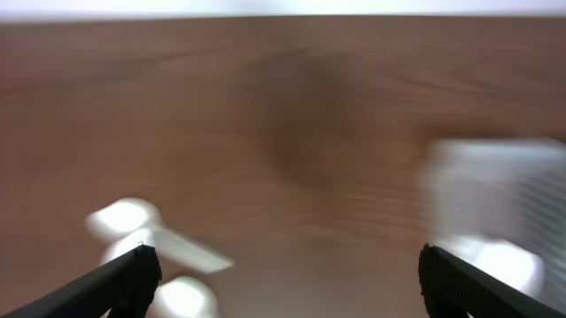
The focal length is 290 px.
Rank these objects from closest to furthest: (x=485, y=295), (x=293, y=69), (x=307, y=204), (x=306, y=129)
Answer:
(x=485, y=295)
(x=307, y=204)
(x=306, y=129)
(x=293, y=69)

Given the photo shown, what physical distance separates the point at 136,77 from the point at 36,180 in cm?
19.8

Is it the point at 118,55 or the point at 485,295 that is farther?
the point at 118,55

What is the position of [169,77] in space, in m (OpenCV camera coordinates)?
(-0.172, -0.123, 0.441)

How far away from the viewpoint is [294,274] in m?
0.35

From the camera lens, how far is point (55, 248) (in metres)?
0.37

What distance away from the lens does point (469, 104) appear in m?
0.41

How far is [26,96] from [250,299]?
17.82 inches

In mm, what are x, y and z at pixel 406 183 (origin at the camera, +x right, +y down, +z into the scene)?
(160, 31, 375)

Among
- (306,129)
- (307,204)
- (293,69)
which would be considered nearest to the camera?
(307,204)

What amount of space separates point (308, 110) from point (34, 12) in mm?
493

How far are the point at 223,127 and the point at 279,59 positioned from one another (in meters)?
0.14

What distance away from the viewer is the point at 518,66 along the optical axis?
421 mm

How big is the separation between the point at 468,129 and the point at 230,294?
38.0cm

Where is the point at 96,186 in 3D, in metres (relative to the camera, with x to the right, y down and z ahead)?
(-0.253, 0.038, 0.393)

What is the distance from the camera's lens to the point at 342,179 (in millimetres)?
380

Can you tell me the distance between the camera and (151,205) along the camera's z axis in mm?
381

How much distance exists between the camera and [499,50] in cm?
43.1

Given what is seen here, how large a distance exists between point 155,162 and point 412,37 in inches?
16.72

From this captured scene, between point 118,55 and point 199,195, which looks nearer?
point 199,195

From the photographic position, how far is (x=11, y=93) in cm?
44.6

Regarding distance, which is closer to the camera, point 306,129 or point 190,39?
point 306,129

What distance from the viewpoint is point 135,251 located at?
8.6 cm
